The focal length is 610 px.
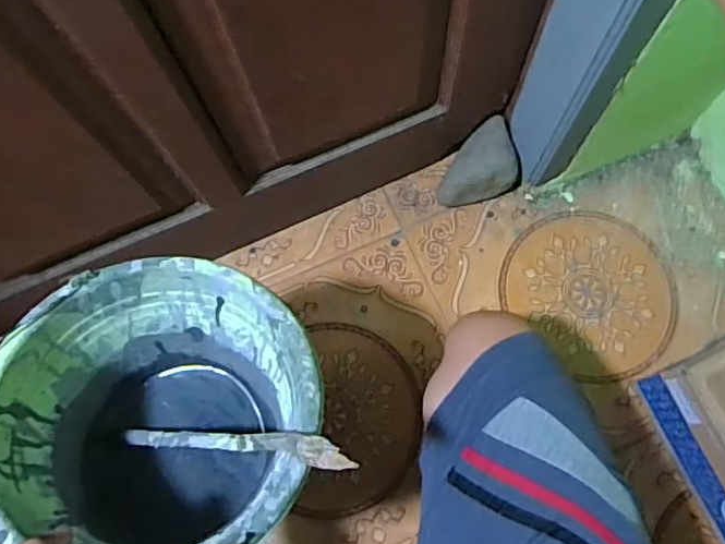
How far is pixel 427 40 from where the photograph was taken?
620mm

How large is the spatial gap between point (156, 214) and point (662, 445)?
2.292 feet

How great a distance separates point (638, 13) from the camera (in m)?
0.513

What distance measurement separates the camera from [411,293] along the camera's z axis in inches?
34.60

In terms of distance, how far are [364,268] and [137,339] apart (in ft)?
1.250

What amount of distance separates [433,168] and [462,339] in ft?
1.177

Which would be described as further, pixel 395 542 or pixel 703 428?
pixel 395 542

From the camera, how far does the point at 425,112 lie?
2.537 ft

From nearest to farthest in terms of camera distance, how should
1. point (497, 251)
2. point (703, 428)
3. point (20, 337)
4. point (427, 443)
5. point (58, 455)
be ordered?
point (20, 337) → point (58, 455) → point (427, 443) → point (703, 428) → point (497, 251)

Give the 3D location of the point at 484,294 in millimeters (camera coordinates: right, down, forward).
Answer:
(175, 32, 873)

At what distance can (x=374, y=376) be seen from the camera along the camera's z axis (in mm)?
851

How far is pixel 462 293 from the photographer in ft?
2.875

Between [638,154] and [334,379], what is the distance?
1.868ft

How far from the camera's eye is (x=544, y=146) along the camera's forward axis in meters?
0.778

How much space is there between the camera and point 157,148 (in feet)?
1.990

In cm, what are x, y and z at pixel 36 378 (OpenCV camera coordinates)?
(-26.0, 8.4, 50.2)

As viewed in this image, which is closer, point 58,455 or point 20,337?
point 20,337

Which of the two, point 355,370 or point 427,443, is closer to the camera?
point 427,443

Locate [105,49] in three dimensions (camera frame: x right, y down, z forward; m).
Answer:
(-0.194, -0.169, 0.456)

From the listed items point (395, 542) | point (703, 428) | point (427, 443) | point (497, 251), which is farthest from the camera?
point (497, 251)

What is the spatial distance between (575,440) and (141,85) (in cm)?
48.8

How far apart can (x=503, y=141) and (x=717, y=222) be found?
1.153 feet

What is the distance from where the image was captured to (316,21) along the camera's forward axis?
53.8 centimetres
